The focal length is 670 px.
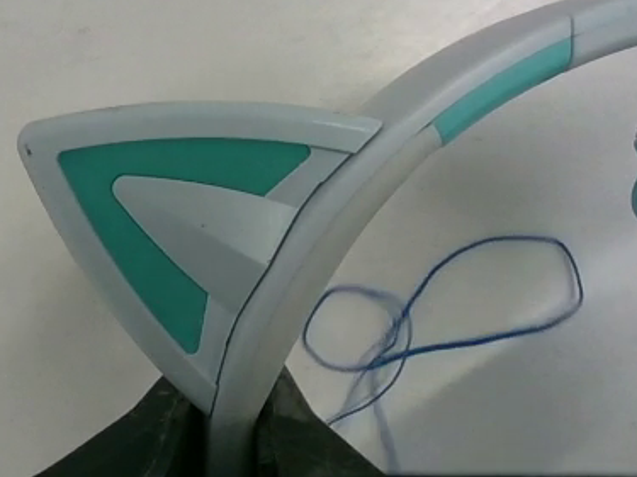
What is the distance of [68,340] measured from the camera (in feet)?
0.958

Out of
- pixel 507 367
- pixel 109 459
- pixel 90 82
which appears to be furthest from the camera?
pixel 507 367

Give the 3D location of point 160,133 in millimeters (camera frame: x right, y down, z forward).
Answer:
(-23, -15, 97)

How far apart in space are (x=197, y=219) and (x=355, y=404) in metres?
0.218

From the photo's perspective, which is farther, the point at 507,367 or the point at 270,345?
the point at 507,367

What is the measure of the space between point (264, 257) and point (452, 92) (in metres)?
0.037

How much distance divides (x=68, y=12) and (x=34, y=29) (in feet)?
0.052

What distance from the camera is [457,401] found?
30.1 centimetres

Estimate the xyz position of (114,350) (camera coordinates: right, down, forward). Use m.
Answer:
(-0.093, 0.051, 0.293)

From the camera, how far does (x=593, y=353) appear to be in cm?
29.8

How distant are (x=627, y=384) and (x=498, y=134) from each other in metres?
0.126

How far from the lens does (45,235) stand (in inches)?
11.15

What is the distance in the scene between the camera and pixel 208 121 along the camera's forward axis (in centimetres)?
9.8

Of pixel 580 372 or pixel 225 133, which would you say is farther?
pixel 580 372

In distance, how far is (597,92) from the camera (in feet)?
0.912

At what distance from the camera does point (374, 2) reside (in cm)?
27.0

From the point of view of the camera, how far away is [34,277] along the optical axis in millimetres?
286

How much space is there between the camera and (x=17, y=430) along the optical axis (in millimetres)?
299

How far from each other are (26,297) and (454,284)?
19.0 cm

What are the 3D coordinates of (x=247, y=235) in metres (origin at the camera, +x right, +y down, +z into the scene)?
(-0.011, 0.000, 0.101)

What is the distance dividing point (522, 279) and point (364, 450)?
0.105m

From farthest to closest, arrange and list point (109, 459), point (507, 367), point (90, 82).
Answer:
point (507, 367) > point (90, 82) > point (109, 459)
